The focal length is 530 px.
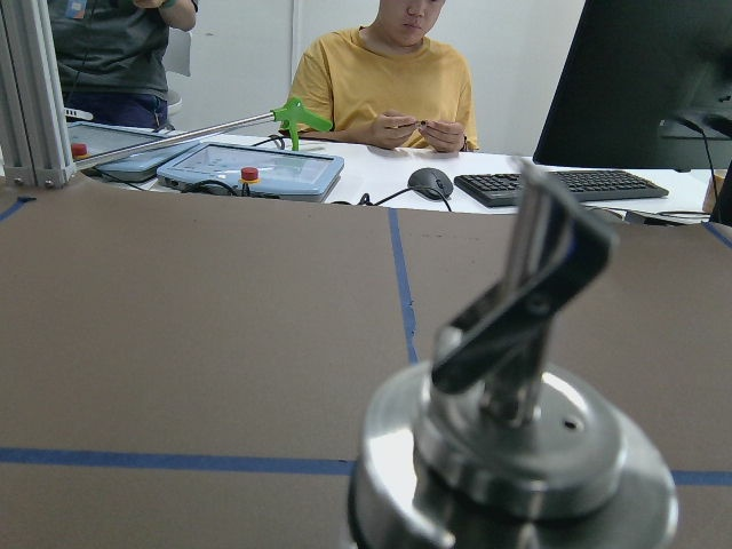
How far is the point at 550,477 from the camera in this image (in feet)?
0.431

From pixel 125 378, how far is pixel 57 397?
0.125 ft

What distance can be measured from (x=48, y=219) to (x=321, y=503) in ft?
1.419

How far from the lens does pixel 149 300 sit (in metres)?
0.418

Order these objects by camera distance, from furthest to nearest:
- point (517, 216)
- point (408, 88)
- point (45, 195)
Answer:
point (408, 88), point (45, 195), point (517, 216)

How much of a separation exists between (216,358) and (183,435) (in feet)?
0.232

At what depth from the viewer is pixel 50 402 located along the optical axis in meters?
0.311

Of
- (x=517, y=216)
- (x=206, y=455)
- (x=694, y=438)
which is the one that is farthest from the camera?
(x=694, y=438)

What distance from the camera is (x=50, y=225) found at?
1.697ft

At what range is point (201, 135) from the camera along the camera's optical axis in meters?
1.011

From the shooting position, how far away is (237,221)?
571mm

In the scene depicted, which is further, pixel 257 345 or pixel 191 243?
pixel 191 243

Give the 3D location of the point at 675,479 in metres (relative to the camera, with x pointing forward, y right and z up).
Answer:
(0.299, 0.175, -0.118)

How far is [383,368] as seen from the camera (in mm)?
366

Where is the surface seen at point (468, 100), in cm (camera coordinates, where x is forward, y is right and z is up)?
(150.2, 28.7, 49.1)

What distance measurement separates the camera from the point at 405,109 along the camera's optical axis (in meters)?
1.391

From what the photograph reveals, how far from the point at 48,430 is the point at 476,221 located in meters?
0.481

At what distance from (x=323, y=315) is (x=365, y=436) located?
0.880 feet

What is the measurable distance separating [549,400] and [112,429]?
9.75 inches

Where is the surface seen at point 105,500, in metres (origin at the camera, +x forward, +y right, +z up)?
(0.257, -0.127, -0.111)

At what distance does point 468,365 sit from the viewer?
139 mm

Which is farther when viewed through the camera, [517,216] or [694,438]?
[694,438]

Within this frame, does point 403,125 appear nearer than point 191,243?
No
